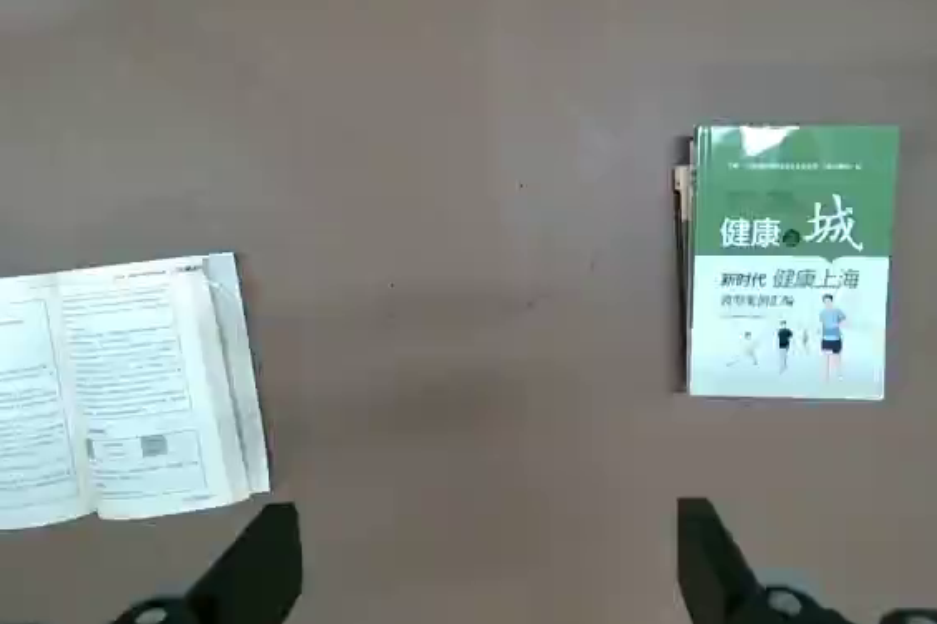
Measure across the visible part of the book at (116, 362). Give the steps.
Real span ~ 24.0 cm
Edge pixels: (106, 268), (135, 517)
Span in the image = sqrt((135 - 106)**2 + (517 - 268)**2) = 251 px
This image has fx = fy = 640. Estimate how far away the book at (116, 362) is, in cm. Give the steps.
Depth = focal length * real span / span in the image = 640 * 24.0 / 251 = 61.2 cm
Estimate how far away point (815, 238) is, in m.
0.562
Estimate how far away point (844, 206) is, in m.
0.557
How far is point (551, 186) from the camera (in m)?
0.603
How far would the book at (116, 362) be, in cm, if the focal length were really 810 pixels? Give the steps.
Depth = focal length * real span / span in the image = 810 * 24.0 / 251 = 77.5 cm
